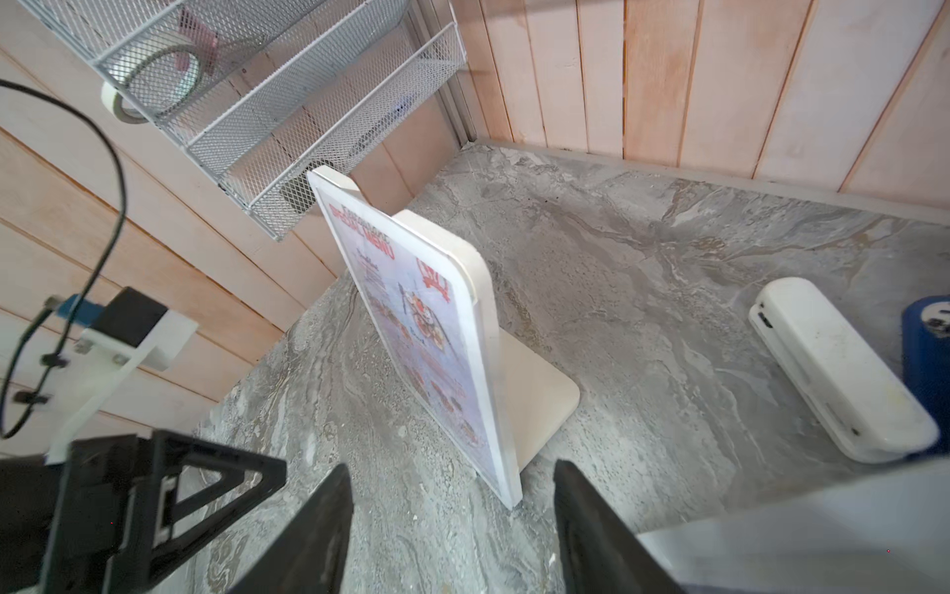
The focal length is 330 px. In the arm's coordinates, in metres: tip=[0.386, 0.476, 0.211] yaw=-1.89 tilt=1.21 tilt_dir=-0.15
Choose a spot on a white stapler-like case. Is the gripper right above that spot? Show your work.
White stapler-like case: at (843, 371)
Spot straight below the gripper: (568, 552)
Error right in the picture ≈ 0.177 m
Error up in the picture ≈ 0.071 m
Picture right, in the arm's axes = (cos(yaw), sin(yaw)) = (cos(-1.89), sin(-1.89)) = (-0.314, -0.949)
Picture up, in the arm's axes = (-sin(yaw), cos(yaw)) = (0.949, -0.314)
Move = error right · picture right + error up · picture up = 0.177 · (-0.314, -0.949) + 0.071 · (0.949, -0.314) = (0.012, -0.190) m
New position = tip + move = (0.386, 0.476) + (0.012, -0.190) = (0.398, 0.286) m
Length of the move = √(0.012² + (-0.190)²) = 0.190 m
Lined up (within 0.02 m)? 0.190 ≥ 0.02, so no
